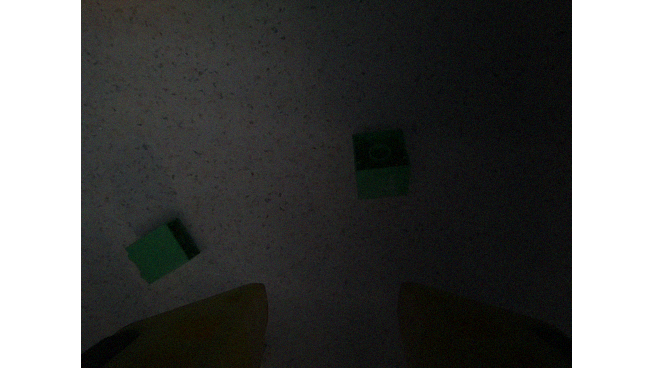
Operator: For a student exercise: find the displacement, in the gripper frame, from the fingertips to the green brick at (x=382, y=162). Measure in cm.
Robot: 3.0 centimeters to the right, 0.6 centimeters up and 9.8 centimeters forward, relative to the hand.
